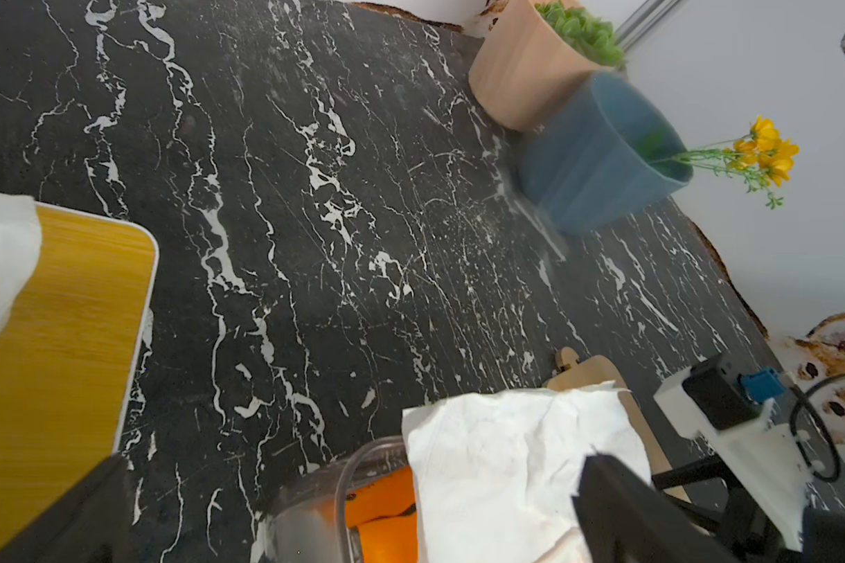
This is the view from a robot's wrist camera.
To pick up the blue pot, how wide is it across? Give it in centimetres. Roughly is fine. Format: JSON
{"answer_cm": 16}
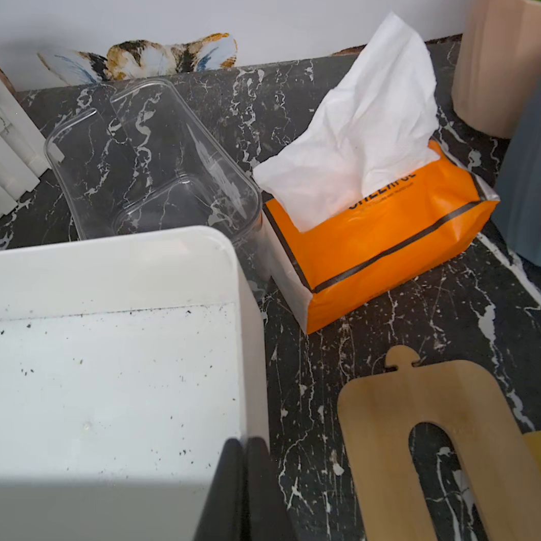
To pick up the white tissue, how wide is it across? Give it in centimetres. Roughly is fine. Format: JSON
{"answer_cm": 8}
